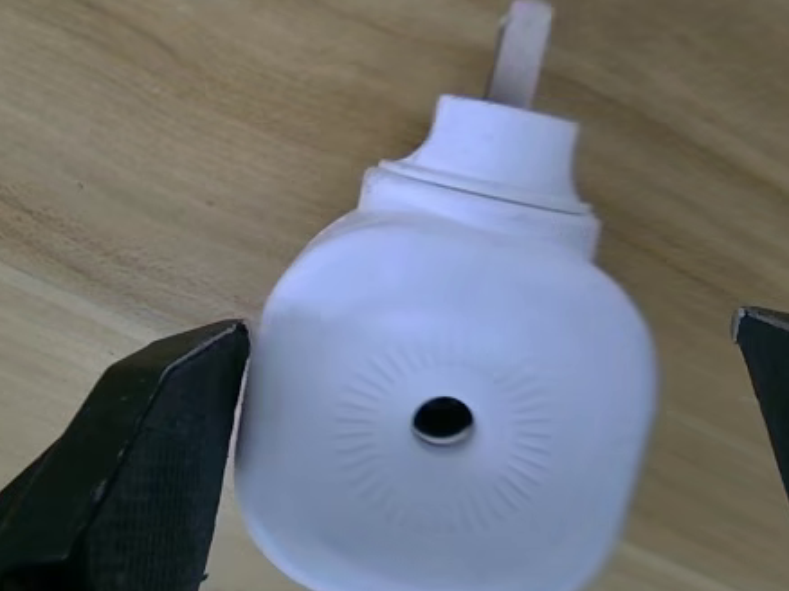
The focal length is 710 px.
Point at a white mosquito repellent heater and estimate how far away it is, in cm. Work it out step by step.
Pixel: (445, 420)
Endpoints: (283, 274), (649, 337)
Apparent span = √((649 - 283)² + (337 - 274)²) = 371 px
Physical span ≈ 4.8 cm
Distance = focal length × physical span / apparent span = 710 × 4.8 / 371 = 9.2 cm
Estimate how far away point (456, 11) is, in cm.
12.0
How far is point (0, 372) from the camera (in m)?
0.127
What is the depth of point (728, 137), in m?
0.126
